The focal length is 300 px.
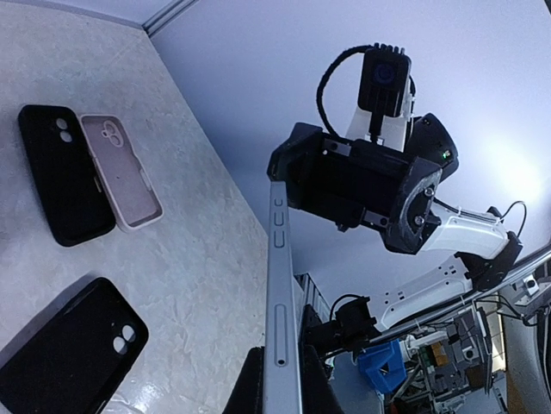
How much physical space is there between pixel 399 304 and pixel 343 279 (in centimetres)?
28.0

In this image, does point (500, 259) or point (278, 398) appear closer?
point (278, 398)

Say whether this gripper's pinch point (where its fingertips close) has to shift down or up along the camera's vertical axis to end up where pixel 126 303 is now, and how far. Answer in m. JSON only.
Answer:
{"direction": "down", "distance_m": 0.038}

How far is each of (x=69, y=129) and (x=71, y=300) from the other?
188mm

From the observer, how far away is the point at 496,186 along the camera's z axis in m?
0.606

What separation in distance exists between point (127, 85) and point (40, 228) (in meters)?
0.301

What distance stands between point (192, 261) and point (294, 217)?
0.374 meters

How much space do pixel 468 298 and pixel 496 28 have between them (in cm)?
69.8

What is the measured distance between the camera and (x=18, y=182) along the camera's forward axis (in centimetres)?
19.9

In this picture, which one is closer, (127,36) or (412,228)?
(412,228)

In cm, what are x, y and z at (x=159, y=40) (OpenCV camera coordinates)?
(-28.6, -40.7, 63.2)

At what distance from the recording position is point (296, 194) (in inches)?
9.43

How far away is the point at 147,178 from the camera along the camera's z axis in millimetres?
360

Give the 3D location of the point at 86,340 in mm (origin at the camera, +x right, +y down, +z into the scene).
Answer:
(-155, 108, 198)

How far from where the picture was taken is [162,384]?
0.247 metres

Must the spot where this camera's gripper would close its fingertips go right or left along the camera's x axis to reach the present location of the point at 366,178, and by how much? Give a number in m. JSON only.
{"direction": "right", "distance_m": 0.069}

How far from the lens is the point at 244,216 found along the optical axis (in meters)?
0.605

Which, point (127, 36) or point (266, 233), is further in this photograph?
point (266, 233)

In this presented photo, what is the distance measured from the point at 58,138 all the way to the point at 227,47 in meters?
0.475

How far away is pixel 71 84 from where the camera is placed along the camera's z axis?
300 millimetres

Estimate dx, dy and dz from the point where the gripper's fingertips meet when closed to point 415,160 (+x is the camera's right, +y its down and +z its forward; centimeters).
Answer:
(9.7, -8.4, 10.5)

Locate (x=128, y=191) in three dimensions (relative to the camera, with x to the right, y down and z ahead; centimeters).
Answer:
(-17.4, -1.9, 33.0)

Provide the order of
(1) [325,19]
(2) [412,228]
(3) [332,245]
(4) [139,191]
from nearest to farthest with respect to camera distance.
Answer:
(2) [412,228], (4) [139,191], (1) [325,19], (3) [332,245]

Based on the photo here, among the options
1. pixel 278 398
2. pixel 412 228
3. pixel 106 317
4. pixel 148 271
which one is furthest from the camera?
pixel 148 271

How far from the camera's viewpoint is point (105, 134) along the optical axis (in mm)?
328

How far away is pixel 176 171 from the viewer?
1.483 feet

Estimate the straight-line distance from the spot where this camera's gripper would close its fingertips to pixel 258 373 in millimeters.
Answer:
21
